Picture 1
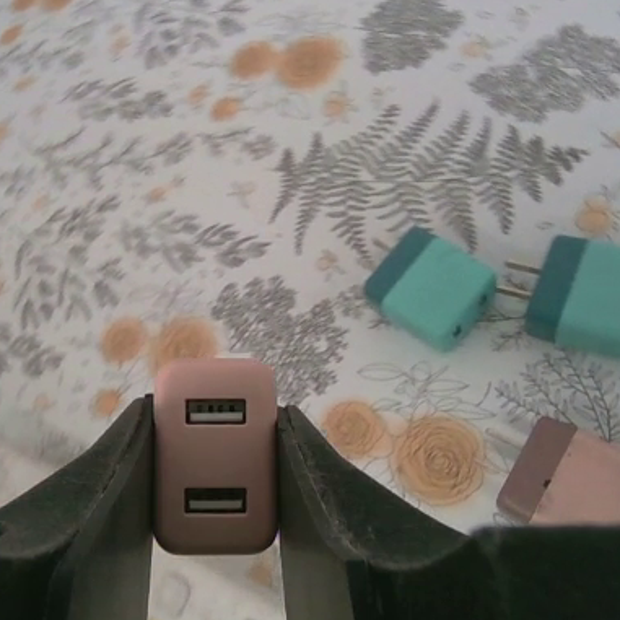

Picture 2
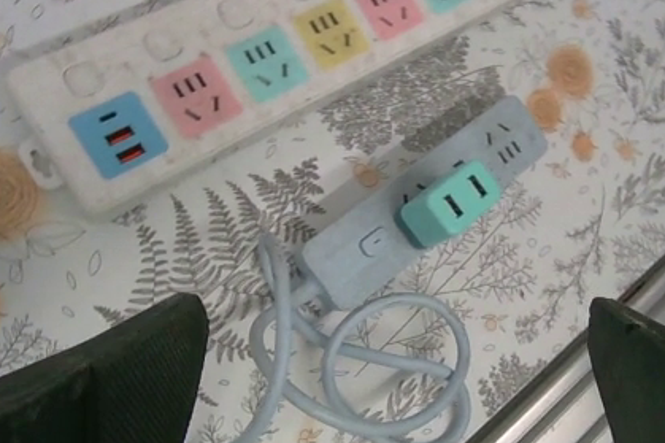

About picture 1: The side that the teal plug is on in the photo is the right.
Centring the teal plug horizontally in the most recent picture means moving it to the left.
